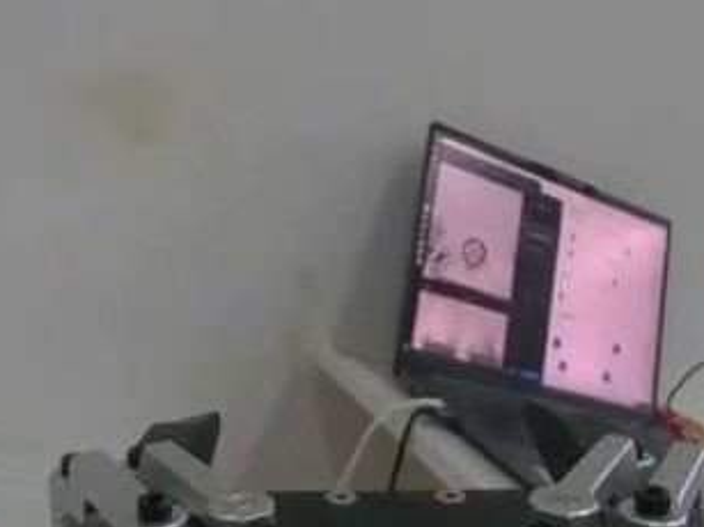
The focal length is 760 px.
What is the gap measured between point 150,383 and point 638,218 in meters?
0.60

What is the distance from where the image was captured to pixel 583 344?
0.84 meters

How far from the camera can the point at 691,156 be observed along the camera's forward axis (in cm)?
97.2

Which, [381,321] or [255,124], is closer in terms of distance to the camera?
[255,124]

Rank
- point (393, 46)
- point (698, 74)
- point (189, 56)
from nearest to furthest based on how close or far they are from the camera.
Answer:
point (189, 56), point (393, 46), point (698, 74)

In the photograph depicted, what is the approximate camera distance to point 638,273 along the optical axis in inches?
35.67

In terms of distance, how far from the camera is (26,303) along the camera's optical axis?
0.66 metres

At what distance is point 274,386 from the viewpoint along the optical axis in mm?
782

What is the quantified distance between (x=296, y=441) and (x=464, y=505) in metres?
0.66

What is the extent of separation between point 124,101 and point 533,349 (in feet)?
1.57

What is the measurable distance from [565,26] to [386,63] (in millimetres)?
236

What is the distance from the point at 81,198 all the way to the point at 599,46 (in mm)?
610

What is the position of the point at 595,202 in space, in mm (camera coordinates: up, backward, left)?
(71, -885, -284)

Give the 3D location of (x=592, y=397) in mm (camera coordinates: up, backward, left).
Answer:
(-148, -839, -265)

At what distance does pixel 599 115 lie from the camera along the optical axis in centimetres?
90.4

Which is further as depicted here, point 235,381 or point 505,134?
point 505,134

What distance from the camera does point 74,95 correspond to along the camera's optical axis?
2.147ft

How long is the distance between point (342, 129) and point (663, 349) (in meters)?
0.53

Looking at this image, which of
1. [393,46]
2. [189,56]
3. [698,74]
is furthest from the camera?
[698,74]

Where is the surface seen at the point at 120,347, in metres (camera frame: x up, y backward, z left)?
(-0.078, -0.706, 0.217)

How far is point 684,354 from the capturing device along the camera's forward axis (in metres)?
1.01

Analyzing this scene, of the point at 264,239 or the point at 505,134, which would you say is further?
the point at 505,134

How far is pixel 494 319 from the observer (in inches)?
30.90
